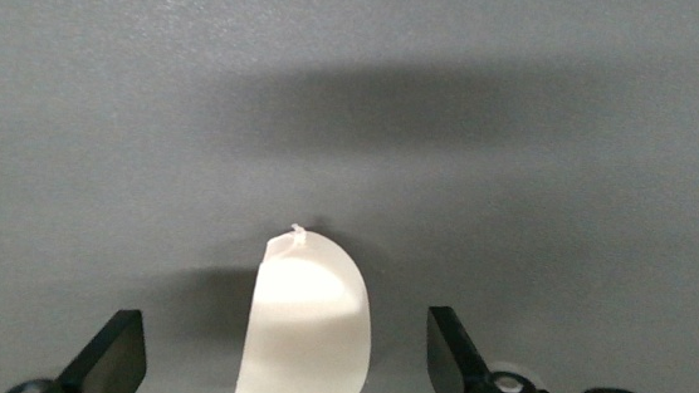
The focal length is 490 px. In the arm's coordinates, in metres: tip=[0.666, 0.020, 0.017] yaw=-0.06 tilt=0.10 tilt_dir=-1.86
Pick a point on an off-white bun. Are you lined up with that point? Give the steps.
Off-white bun: pixel (303, 332)
Going straight down, the gripper lands at: (287, 340)
Error right in the image ≈ 0.006 m
Error up in the image ≈ 0.006 m
Image right, in the arm's axes = (cos(yaw), sin(yaw)) = (cos(-0.06), sin(-0.06)) = (0.998, -0.060)
Image up, in the arm's axes = (-sin(yaw), cos(yaw)) = (0.060, 0.998)
Move = error right * image right + error up * image up = 0.006 * (0.998, -0.060) + 0.006 * (0.060, 0.998) = (0.006, 0.006) m
Target = tip + move = (0.666, 0.020) + (0.006, 0.006) = (0.672, 0.026) m
Length of the move = sqrt(0.006^2 + 0.006^2) = 0.008 m
Lined up (within 0.02 m)? 0.008 < 0.02, so yes
